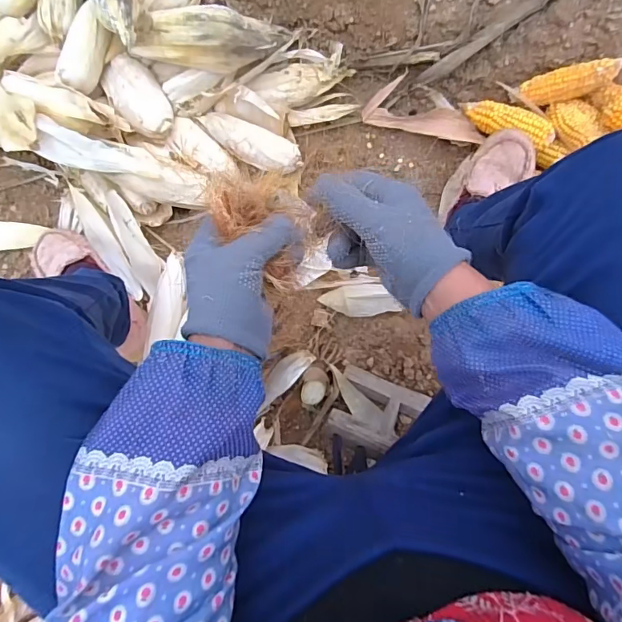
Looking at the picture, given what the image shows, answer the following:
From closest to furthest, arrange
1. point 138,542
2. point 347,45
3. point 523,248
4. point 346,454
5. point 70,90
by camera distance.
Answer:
point 138,542
point 523,248
point 346,454
point 70,90
point 347,45

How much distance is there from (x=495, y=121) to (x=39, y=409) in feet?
2.206

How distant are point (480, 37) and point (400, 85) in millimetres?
127

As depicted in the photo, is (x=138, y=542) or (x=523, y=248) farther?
(x=523, y=248)

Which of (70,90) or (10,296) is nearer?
(10,296)

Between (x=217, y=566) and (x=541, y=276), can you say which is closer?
(x=217, y=566)

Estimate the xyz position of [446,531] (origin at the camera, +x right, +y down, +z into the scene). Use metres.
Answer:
(0.081, 0.130, 0.299)

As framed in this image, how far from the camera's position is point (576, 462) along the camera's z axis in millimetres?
267

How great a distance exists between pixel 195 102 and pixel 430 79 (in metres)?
0.364

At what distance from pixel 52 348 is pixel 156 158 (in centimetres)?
42.7

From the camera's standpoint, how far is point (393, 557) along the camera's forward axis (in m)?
0.296

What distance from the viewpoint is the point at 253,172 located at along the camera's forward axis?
2.351 ft

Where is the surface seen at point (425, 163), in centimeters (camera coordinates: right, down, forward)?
(18.5, -24.3, 72.4)

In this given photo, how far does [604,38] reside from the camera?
1.973ft

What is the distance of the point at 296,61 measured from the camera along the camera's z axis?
67.8 cm

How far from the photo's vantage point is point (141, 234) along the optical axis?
68.2cm

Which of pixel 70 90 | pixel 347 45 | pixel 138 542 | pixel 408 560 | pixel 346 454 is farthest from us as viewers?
pixel 347 45

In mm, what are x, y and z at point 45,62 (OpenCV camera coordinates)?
(-436, -409, 682)

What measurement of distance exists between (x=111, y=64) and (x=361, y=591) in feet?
2.435

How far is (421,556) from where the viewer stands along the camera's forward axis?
29.3 cm

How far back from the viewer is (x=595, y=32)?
0.601 metres

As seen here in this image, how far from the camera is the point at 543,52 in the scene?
2.053 feet

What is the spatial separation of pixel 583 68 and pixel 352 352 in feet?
1.642
